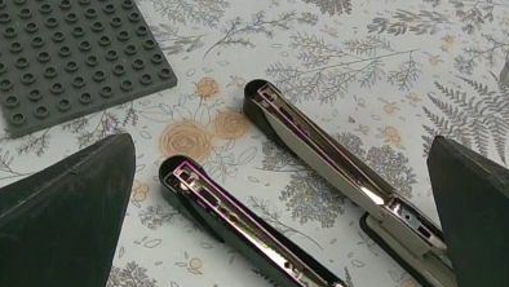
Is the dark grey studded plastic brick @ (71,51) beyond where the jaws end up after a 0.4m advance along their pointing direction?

No.

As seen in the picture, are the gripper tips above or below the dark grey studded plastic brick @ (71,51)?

Below.

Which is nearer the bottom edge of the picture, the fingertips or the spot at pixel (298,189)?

The spot at pixel (298,189).

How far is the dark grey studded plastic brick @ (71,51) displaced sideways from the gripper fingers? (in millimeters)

left: 170

